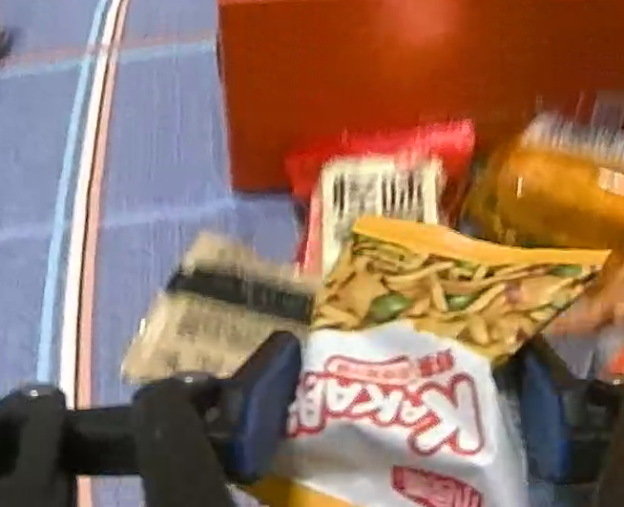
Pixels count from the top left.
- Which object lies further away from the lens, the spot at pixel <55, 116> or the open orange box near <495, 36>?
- The spot at pixel <55, 116>
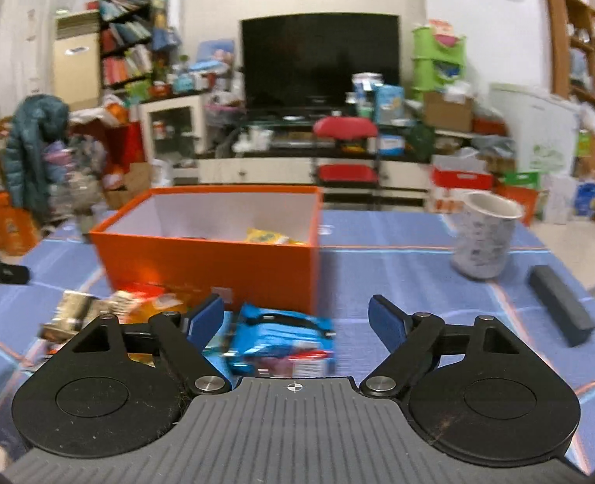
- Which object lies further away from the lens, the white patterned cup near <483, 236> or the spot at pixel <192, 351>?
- The white patterned cup near <483, 236>
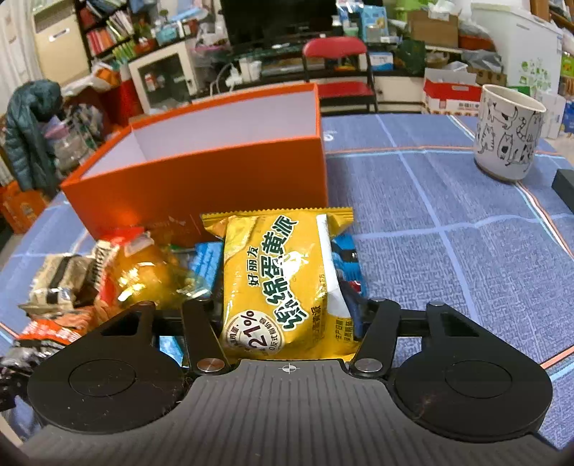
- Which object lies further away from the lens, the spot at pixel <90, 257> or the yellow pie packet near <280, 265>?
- The spot at pixel <90, 257>
